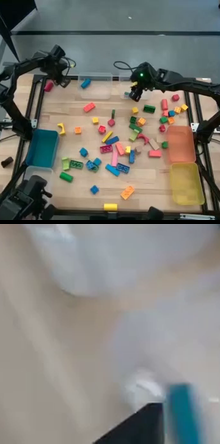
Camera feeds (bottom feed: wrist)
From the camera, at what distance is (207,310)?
0.29 metres

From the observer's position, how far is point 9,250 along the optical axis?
0.31 meters

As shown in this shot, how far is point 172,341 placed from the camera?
0.923 feet

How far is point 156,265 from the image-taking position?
11.89 inches

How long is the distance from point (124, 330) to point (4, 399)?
0.09 metres

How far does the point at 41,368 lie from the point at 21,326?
3.2 cm

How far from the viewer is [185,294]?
294 mm

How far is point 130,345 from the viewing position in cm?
28.2

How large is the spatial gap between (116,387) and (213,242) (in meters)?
0.13

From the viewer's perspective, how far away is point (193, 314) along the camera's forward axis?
288 mm

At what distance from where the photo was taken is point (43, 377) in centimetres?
27.5

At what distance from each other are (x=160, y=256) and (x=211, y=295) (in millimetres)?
47

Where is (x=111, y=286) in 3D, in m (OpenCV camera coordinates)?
(0.002, -0.033, 0.296)

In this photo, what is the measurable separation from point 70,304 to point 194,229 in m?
0.11

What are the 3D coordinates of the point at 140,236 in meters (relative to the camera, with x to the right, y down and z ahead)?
(0.024, -0.071, 0.310)

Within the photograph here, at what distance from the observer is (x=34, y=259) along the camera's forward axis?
0.30 meters

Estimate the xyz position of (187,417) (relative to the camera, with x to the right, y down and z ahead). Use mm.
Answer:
(44, 48, 235)
